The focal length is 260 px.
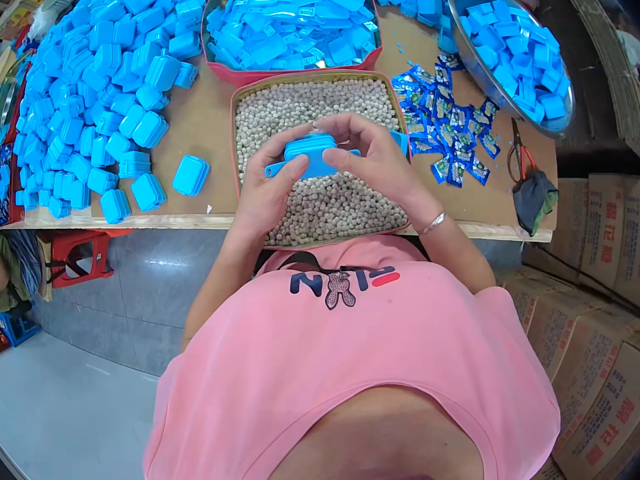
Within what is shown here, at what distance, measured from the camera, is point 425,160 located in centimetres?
40.4

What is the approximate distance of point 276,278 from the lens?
0.26m

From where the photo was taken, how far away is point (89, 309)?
1181mm

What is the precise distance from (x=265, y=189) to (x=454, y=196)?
331mm

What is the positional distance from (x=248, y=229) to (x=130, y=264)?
4.242ft

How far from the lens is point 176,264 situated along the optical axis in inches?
45.69

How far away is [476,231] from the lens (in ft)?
1.43

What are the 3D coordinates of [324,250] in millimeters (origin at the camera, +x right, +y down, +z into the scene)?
(6, 14, 341)

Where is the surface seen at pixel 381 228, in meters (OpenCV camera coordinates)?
(0.091, -0.017, 0.382)

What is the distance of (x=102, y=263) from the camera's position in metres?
1.02

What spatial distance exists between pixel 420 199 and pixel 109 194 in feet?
1.65

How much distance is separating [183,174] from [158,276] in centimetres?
108.8

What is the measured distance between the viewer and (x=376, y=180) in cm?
27.4

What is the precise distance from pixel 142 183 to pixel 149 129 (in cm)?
9.5

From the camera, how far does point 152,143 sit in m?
0.37

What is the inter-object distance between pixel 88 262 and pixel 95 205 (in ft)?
4.11

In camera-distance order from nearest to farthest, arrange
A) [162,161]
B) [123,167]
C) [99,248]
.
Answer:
[123,167] < [162,161] < [99,248]

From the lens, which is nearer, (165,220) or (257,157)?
(257,157)

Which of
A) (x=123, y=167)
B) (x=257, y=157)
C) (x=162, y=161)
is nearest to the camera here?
(x=257, y=157)

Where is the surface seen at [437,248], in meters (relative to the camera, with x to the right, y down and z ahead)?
(0.154, 0.010, 0.320)

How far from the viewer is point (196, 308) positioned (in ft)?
1.10

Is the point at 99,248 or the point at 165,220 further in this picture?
the point at 99,248
